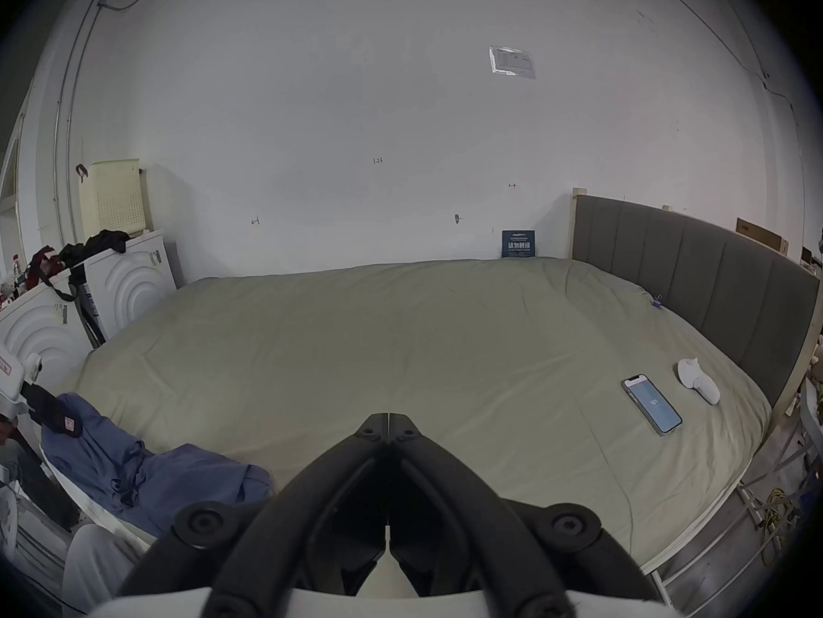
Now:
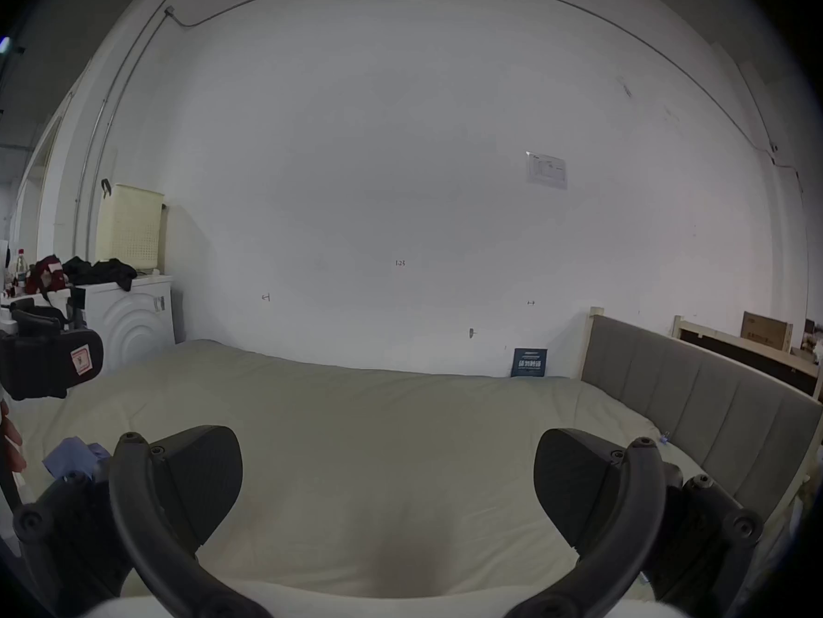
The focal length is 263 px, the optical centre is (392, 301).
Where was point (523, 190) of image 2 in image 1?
[489, 81]
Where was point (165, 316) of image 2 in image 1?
[163, 267]
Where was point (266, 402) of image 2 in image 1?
[268, 306]
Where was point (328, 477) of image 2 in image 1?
[331, 346]
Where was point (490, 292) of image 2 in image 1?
[469, 178]
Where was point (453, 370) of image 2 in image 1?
[445, 257]
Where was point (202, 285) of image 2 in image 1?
[192, 229]
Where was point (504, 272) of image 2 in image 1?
[480, 158]
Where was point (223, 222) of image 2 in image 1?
[201, 164]
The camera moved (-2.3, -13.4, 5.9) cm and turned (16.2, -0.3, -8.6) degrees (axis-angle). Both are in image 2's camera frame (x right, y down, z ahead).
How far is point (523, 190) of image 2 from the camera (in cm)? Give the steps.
Match in image 1: (489, 81)
Lens distortion: too large to triangulate
Estimated depth: about 101.6 cm
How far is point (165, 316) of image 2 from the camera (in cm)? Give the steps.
Match in image 1: (163, 267)
Lens distortion: too large to triangulate
Estimated depth: about 105.4 cm
